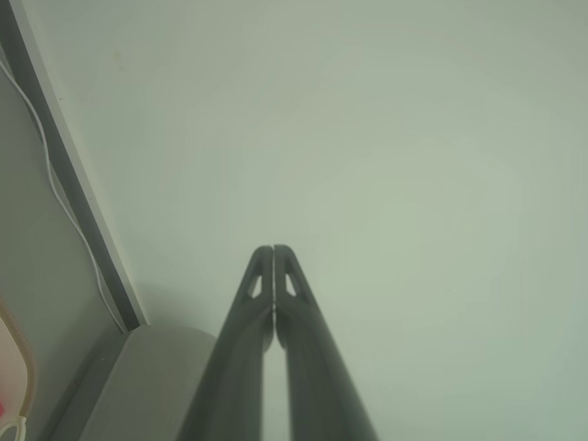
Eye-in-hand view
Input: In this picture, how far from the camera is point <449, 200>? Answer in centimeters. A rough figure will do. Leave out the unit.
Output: 70
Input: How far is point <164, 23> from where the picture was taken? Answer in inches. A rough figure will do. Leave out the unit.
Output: 21
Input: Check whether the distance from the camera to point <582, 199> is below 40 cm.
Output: Nope.
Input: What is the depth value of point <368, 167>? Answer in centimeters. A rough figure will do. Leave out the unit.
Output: 66
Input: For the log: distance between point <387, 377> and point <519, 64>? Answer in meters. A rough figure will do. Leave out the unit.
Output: 0.89
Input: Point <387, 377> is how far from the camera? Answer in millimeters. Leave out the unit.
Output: 993
